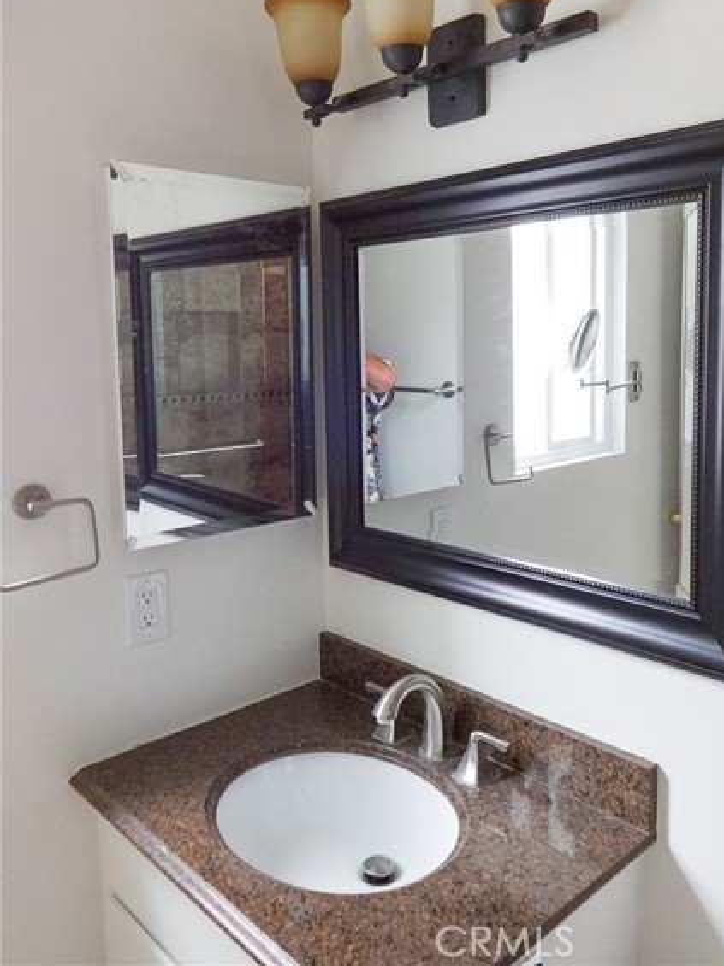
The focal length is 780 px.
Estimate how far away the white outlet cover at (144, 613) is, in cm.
134.9
